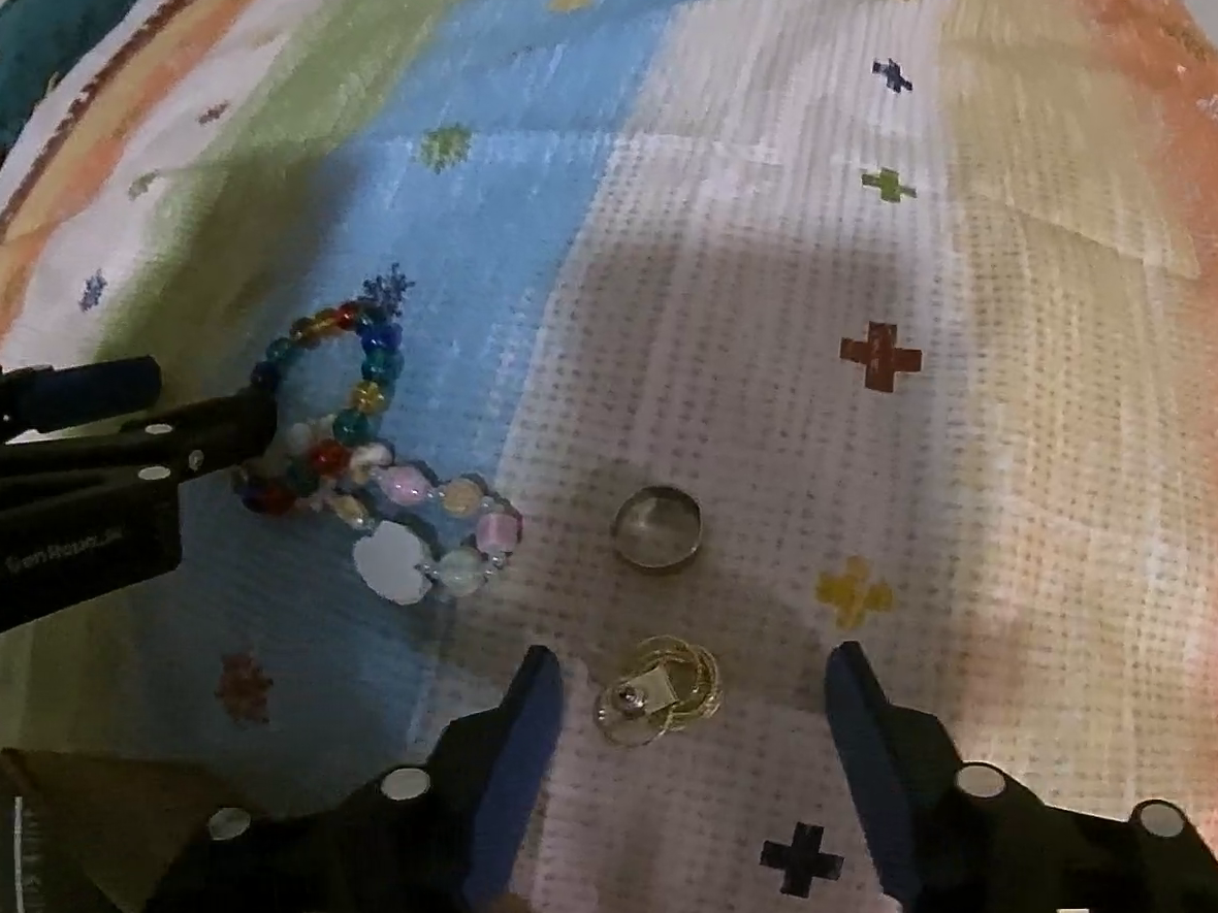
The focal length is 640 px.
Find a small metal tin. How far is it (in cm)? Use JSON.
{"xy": [656, 527], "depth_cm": 13.5}
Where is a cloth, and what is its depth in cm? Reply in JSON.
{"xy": [1053, 271], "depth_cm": 15.2}
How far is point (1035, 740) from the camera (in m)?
0.119
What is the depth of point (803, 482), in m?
0.137
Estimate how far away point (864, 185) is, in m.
0.161
